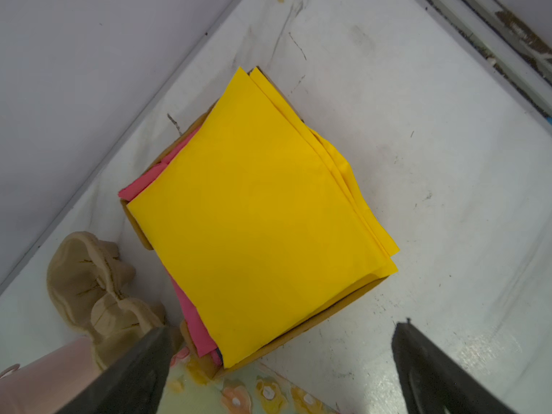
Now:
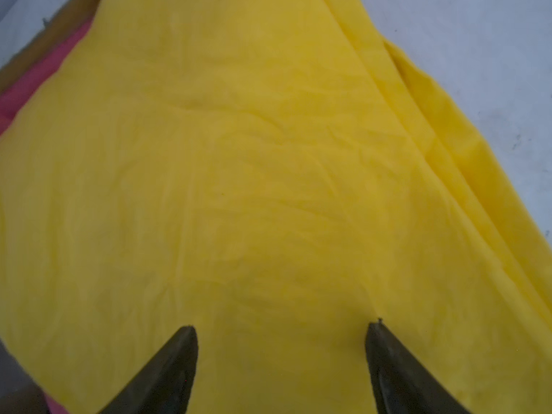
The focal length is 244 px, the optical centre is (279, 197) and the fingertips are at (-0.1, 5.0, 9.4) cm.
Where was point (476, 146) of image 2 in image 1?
[346, 166]
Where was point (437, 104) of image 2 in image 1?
[332, 151]
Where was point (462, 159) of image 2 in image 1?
[342, 171]
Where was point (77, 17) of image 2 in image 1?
[197, 124]
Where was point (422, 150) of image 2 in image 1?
[328, 169]
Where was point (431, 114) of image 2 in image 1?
[331, 155]
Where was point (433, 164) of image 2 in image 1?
[333, 174]
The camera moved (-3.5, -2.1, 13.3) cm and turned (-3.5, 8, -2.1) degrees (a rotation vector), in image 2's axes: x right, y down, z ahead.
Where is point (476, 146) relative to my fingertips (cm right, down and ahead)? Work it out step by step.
In image 1: (346, 166)
Lens distortion: small
Without the rotation = (346, 166) rotated by (3.5, -8, 2.1) degrees = (312, 154)
Shift in x = 312 − 476 = -164 px
Pixels from centre = 312 − 279 = 33 px
Depth = (focal length × move right − pixels from centre × move ahead) ÷ shift = (244 × (-3.5) − 33 × 13.3) ÷ (-164) = (-854 − 438.9) ÷ (-164) = -1292.9 ÷ (-164) = 7.9 cm
Right of the camera = (x − centre x) × depth ÷ focal length = (476 − 279) × 7.9 ÷ 244 = 6.4 cm
Down from the camera = (y − centre y) × depth ÷ focal length = (146 − 197) × 7.9 ÷ 244 = -1.7 cm
Offset = (right, down, depth) − fingertips = (6.4, -1.7, 7.9) − (-0.1, 5.0, 9.4) = (6.5, -6.7, -1.5) cm
Between the fingers? no
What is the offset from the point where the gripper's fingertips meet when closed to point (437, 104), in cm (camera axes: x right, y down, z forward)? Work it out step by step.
In image 1: (332, 151)
Lens distortion: small
Without the rotation = (332, 151) rotated by (3.5, -8, 2.1) degrees = (300, 138)
Shift in x = 300 − 437 = -137 px
Pixels from centre = 300 − 279 = 21 px
Depth = (focal length × move right − pixels from centre × move ahead) ÷ shift = (244 × (-3.5) − 21 × 13.3) ÷ (-137) = (-854 − 279.3) ÷ (-137) = -1133.3 ÷ (-137) = 8.3 cm
Right of the camera ≈ 5.4 cm
Down from the camera ≈ -3.0 cm
Offset = (right, down, depth) − fingertips = (5.4, -3.0, 8.3) − (-0.1, 5.0, 9.4) = (5.5, -8.0, -1.1) cm
Between the fingers? no
